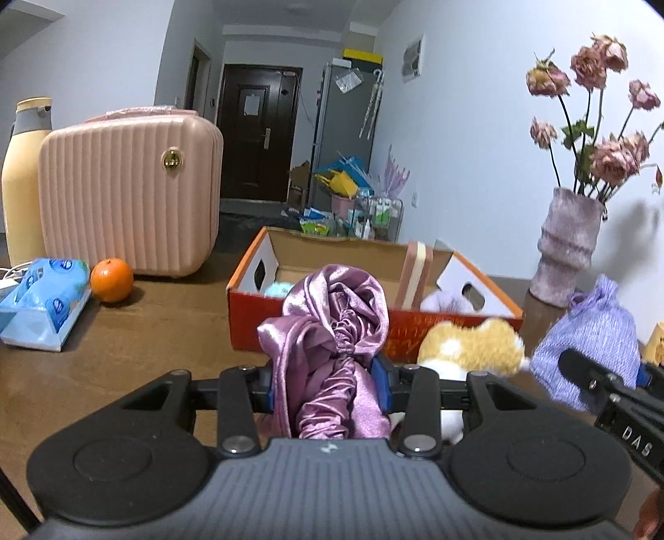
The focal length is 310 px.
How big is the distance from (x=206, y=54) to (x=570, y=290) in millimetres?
4179

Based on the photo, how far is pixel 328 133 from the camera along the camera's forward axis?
273.3 centimetres

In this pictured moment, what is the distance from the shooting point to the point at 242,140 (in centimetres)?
421.9

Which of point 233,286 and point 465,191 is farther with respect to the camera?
point 465,191

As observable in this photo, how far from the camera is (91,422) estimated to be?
0.172 ft

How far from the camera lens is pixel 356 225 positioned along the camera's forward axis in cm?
224.9

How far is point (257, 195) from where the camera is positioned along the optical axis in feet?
15.186

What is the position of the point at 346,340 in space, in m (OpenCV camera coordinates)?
(0.007, 0.028, 0.138)

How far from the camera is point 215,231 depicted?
0.473 meters

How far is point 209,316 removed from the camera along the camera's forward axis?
1.170ft

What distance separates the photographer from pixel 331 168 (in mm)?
2734

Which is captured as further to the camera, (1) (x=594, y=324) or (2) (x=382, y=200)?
(2) (x=382, y=200)

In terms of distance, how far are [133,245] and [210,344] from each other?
0.673 ft

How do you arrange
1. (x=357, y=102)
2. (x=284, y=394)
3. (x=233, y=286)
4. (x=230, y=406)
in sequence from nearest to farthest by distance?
(x=230, y=406)
(x=284, y=394)
(x=233, y=286)
(x=357, y=102)

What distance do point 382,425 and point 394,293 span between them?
39.4 centimetres

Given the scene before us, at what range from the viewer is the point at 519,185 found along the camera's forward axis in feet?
3.061

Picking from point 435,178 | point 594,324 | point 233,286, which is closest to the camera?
point 594,324

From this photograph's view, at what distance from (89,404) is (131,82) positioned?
9.200 feet

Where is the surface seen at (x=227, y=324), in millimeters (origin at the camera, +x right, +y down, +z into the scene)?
(-121, 55, 348)

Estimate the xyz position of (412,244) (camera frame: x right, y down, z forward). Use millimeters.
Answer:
(107, -42, 394)

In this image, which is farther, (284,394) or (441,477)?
(284,394)

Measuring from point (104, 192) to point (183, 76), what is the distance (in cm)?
308.3

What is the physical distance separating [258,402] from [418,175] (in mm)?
1920
